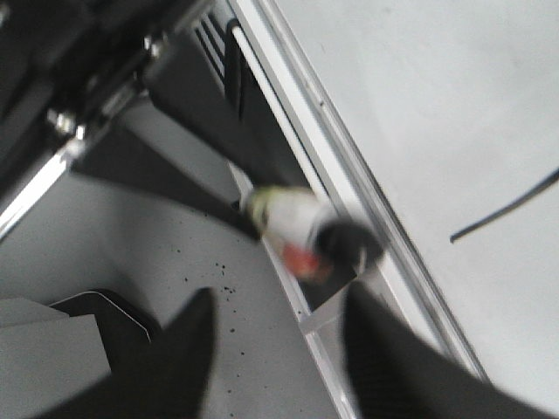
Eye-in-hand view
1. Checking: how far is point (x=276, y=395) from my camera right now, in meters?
around 0.957 m
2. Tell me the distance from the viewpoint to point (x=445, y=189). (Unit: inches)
around 8.5 in
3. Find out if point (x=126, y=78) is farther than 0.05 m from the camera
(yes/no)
yes
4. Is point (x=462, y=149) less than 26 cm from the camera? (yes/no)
yes
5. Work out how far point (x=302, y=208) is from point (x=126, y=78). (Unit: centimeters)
around 6.9 cm
